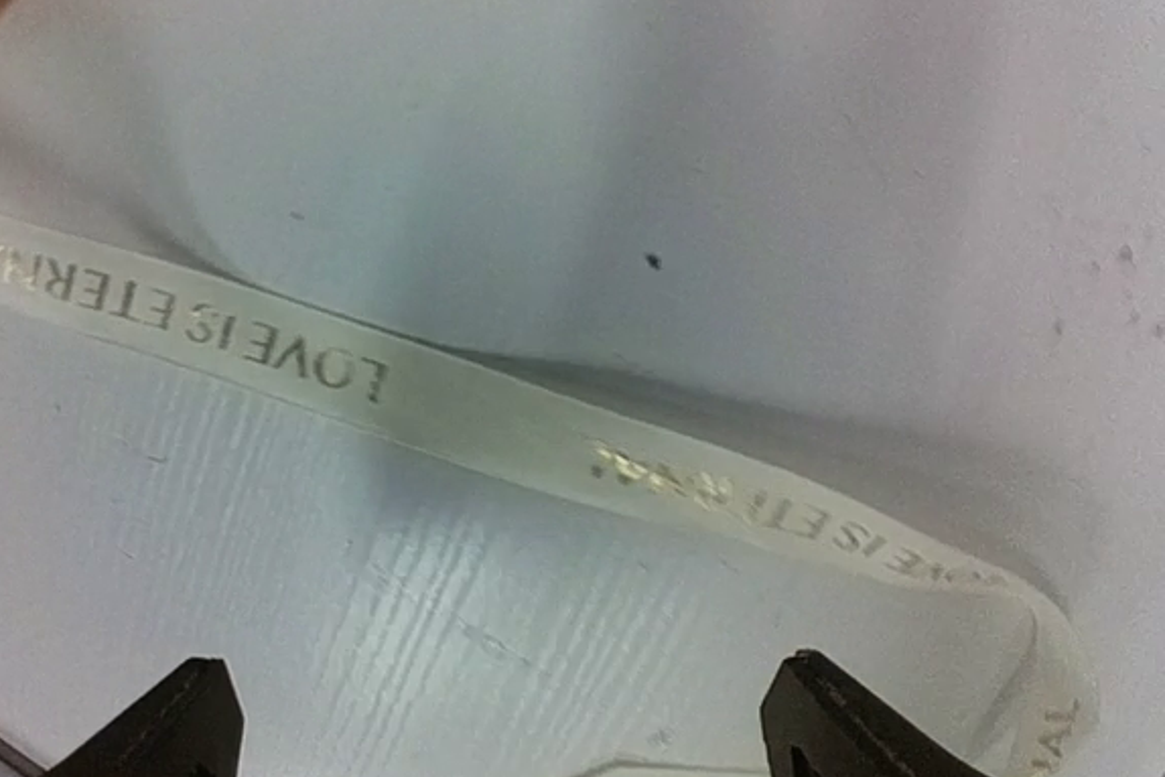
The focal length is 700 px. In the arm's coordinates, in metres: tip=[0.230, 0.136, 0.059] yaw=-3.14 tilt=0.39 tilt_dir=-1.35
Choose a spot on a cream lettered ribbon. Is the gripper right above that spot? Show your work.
Cream lettered ribbon: at (467, 414)
Going straight down, the gripper lands at: (535, 543)
Gap right in the image ~ -0.015 m
Gap up in the image ~ 0.031 m
Image right, in the arm's axes = (cos(yaw), sin(yaw)) = (cos(-3.14), sin(-3.14)) = (-1.000, -0.002)
Image up, in the arm's axes = (-sin(yaw), cos(yaw)) = (0.002, -1.000)
Move = gap right * image right + gap up * image up = -0.015 * (-1.000, -0.002) + 0.031 * (0.002, -1.000) = (0.015, -0.031) m
Target = tip + move = (0.230, 0.136) + (0.015, -0.031) = (0.245, 0.105) m
Length of the move = sqrt(0.015**2 + (-0.031)**2) = 0.034 m
Lined up (within 0.02 m)? 0.034 >= 0.02, so no
